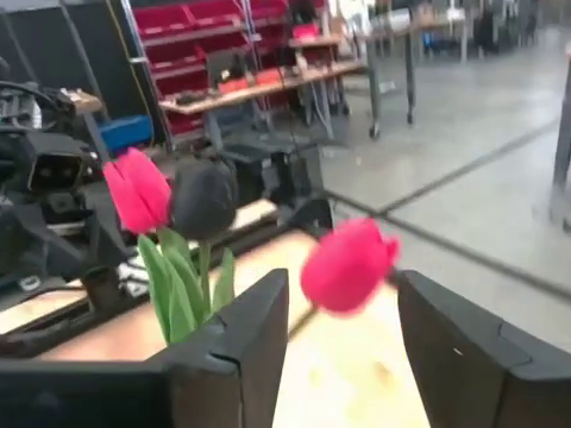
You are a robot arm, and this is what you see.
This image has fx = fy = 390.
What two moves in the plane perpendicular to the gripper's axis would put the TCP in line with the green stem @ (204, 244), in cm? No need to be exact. left: 7, then down: 3
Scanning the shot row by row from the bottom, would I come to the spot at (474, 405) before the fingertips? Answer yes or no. Yes
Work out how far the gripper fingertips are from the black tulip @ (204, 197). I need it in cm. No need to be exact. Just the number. 10
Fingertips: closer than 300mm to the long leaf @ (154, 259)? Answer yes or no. Yes
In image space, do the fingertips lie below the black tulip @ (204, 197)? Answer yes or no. Yes
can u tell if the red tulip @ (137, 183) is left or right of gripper left
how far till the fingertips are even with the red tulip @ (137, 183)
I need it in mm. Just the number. 108
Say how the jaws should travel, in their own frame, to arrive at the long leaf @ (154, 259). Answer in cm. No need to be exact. left: 11, then down: 5, then forward: 12
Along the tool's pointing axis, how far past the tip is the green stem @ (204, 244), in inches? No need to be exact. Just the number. 4
